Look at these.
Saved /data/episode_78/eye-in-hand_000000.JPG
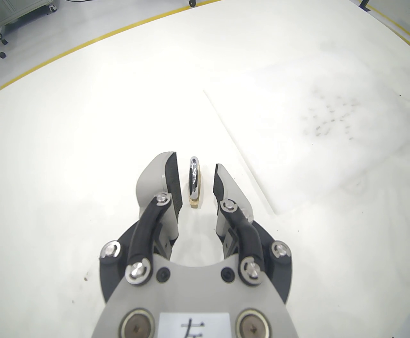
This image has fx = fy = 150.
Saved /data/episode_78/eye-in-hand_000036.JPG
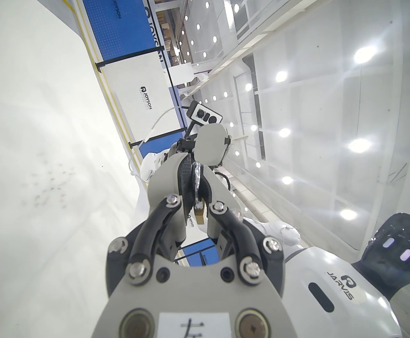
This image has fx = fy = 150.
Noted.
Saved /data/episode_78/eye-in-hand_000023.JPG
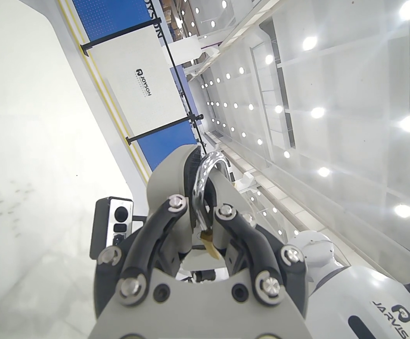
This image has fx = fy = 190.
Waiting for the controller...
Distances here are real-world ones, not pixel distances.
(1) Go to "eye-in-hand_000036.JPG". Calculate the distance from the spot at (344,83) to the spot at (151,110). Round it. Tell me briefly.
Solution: Roughly 378cm in a straight line.
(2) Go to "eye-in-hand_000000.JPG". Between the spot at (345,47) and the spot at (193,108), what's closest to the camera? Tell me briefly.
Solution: Closer: the spot at (193,108)
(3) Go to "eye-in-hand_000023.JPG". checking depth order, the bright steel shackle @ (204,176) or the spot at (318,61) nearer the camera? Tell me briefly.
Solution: That's the bright steel shackle @ (204,176).
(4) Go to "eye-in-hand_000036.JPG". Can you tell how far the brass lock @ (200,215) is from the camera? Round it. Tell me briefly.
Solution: That's 11cm.
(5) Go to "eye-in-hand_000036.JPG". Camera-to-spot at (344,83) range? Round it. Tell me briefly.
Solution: 277cm, roughly.
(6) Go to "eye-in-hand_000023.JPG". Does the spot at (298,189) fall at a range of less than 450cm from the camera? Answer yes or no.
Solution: no
